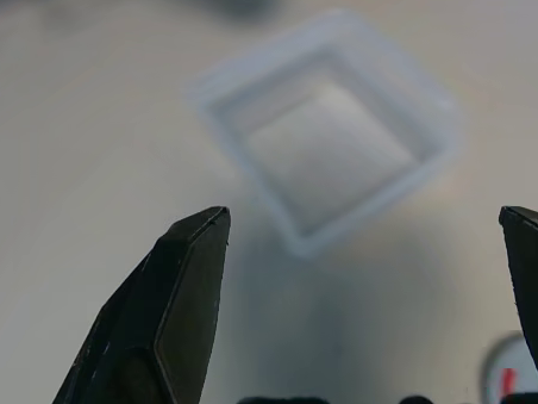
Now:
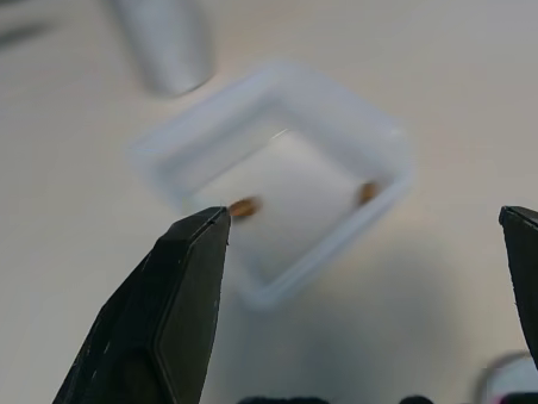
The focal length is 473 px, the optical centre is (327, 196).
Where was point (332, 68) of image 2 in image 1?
[392, 23]
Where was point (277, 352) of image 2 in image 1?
[311, 298]
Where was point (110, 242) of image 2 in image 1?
[163, 173]
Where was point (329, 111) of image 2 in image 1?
[384, 70]
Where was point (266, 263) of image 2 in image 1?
[307, 214]
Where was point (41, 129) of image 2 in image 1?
[101, 50]
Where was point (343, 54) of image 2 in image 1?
[404, 9]
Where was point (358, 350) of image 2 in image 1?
[385, 308]
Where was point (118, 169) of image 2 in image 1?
[173, 102]
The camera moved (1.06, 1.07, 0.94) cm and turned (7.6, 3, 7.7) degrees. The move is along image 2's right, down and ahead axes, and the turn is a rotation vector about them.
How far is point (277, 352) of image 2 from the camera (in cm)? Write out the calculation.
In image 1: (311, 298)
Lens distortion: small
With the camera's turn undone = (311, 298) rotated by (-7.6, -3, -7.7) degrees = (304, 369)
Shift in x = 304 - 277 = 27 px
Pixels from centre = 304 - 327 = -23 px
Depth = (focal length * move right - pixels from centre * move ahead) / shift = (473 * 1.06 - (-23) * 0.94) / 27 = (501.38 - (-21.62)) / 27 = 523 / 27 = 19.4 cm
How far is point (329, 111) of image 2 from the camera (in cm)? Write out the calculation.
In image 1: (384, 70)
Lens distortion: small
With the camera's turn undone = (384, 70) rotated by (-7.6, -3, -7.7) degrees = (345, 131)
Shift in y = 131 - 111 = 20 px
Pixels from centre = 131 - 196 = -65 px
Depth = (focal length * move down - pixels from centre * move ahead) / shift = (473 * 1.07 - (-65) * 0.94) / 20 = (506.11 - (-61.1)) / 20 = 567.21 / 20 = 28.4 cm
